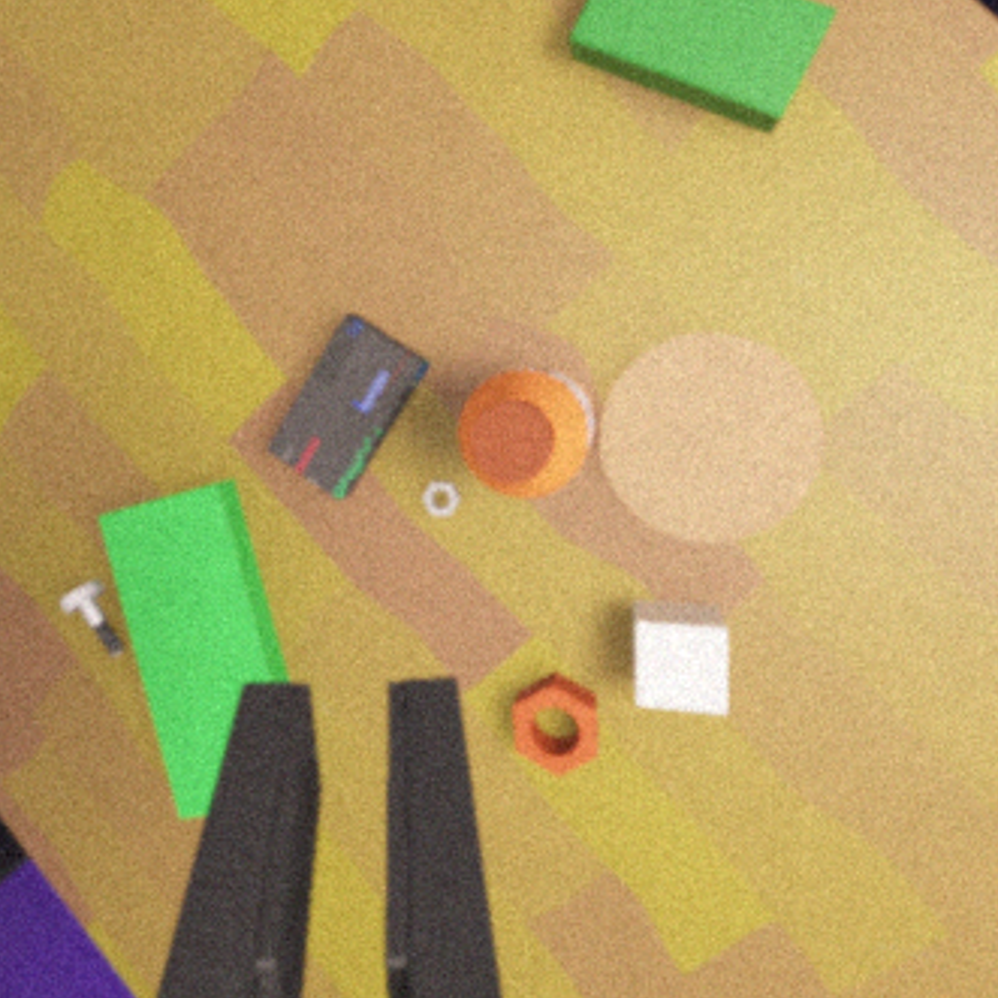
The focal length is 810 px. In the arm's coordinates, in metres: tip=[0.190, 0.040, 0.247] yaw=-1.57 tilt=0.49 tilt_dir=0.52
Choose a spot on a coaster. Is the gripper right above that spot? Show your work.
Coaster: pixel (713, 438)
Spot straight below the gripper: (537, 475)
Offset right in the image ≈ 0.082 m
Offset up in the image ≈ 0.019 m
Image right, in the arm's axes = (cos(yaw), sin(yaw)) = (cos(-1.57), sin(-1.57)) = (0.001, -1.000)
Image up, in the arm's axes = (-sin(yaw), cos(yaw)) = (1.000, 0.001)
Move = offset right × image right + offset up × image up = 0.082 × (0.001, -1.000) + 0.019 × (1.000, 0.001) = (0.019, -0.082) m
New position = tip + move = (0.190, 0.040) + (0.019, -0.082) = (0.209, -0.042) m
Length of the move = √(0.019² + (-0.082)²) = 0.084 m
Lined up (within 0.02 m)? 0.084 ≥ 0.02, so no
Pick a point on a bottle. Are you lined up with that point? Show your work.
Bottle: pixel (526, 432)
Spot straight below the gripper: (537, 475)
Offset right in the image ≈ 0.007 m
Offset up in the image ≈ 0.032 m
Image right, in the arm's axes = (cos(yaw), sin(yaw)) = (cos(-1.57), sin(-1.57)) = (0.001, -1.000)
Image up, in the arm's axes = (-sin(yaw), cos(yaw)) = (1.000, 0.001)
Move = offset right × image right + offset up × image up = 0.007 × (0.001, -1.000) + 0.032 × (1.000, 0.001) = (0.032, -0.007) m
New position = tip + move = (0.190, 0.040) + (0.032, -0.007) = (0.222, 0.033) m
Length of the move = √(0.032² + (-0.007)²) = 0.033 m
Lined up (within 0.02 m)? 0.033 ≥ 0.02, so no
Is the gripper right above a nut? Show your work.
Nut: pixel (432, 505)
Spot straight below the gripper: (537, 475)
Offset right in the image ≈ -0.053 m
Offset up in the image ≈ -0.014 m
Image right, in the arm's axes = (cos(yaw), sin(yaw)) = (cos(-1.57), sin(-1.57)) = (0.001, -1.000)
Image up, in the arm's axes = (-sin(yaw), cos(yaw)) = (1.000, 0.001)
Move = offset right × image right + offset up × image up = -0.053 × (0.001, -1.000) + (-0.014) × (1.000, 0.001) = (-0.014, 0.053) m
New position = tip + move = (0.190, 0.040) + (-0.014, 0.053) = (0.176, 0.093) m
Length of the move = √((-0.014)² + 0.053²) = 0.055 m
Lined up (within 0.02 m)? 0.055 ≥ 0.02, so no
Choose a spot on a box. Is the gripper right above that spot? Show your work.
Box: pixel (348, 405)
Spot straight below the gripper: (537, 475)
Offset right in the image ≈ -0.092 m
Offset up in the image ≈ 0.038 m
Image right, in the arm's axes = (cos(yaw), sin(yaw)) = (cos(-1.57), sin(-1.57)) = (0.001, -1.000)
Image up, in the arm's axes = (-sin(yaw), cos(yaw)) = (1.000, 0.001)
Move = offset right × image right + offset up × image up = -0.092 × (0.001, -1.000) + 0.038 × (1.000, 0.001) = (0.038, 0.092) m
New position = tip + move = (0.190, 0.040) + (0.038, 0.092) = (0.228, 0.132) m
Length of the move = √(0.038² + 0.092²) = 0.100 m
Lined up (within 0.02 m)? 0.100 ≥ 0.02, so no
